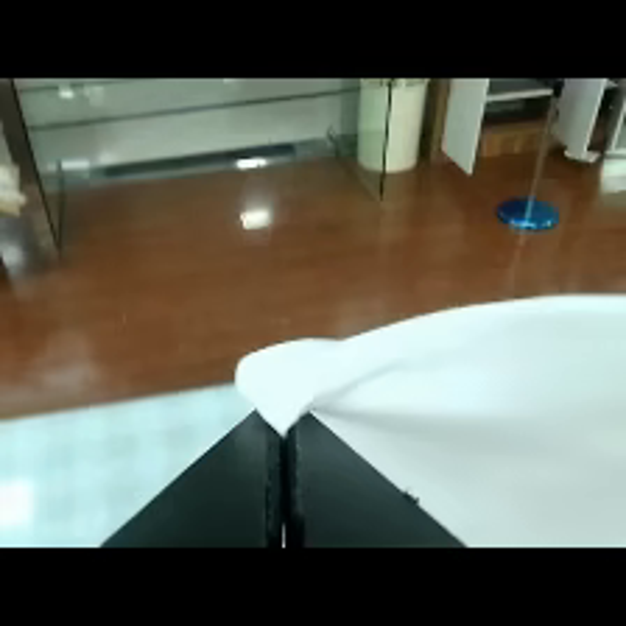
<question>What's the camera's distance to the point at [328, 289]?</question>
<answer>213.1 centimetres.</answer>
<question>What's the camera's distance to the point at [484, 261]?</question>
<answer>222.4 centimetres.</answer>
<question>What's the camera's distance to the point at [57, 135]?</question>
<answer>253.6 centimetres.</answer>
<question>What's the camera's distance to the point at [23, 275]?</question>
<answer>223.1 centimetres.</answer>
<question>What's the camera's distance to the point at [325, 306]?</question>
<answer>206.1 centimetres.</answer>
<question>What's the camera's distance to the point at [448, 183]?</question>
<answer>263.4 centimetres.</answer>
